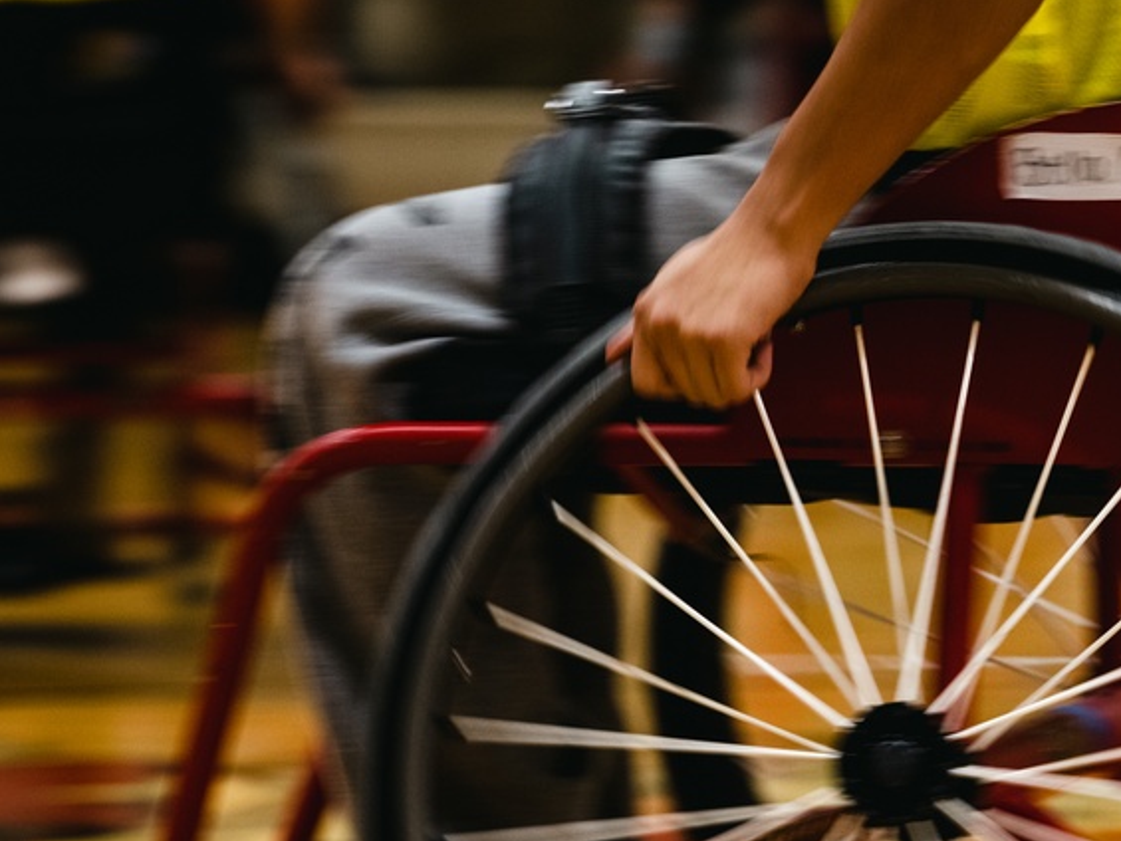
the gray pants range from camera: 7.7 ft
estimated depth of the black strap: 7.5 ft
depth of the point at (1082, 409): 7.3 ft
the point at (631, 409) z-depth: 7.2 ft
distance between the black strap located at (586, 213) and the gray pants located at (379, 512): 0.7 ft
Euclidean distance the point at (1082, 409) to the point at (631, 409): 0.8 ft
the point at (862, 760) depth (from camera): 7.3 ft
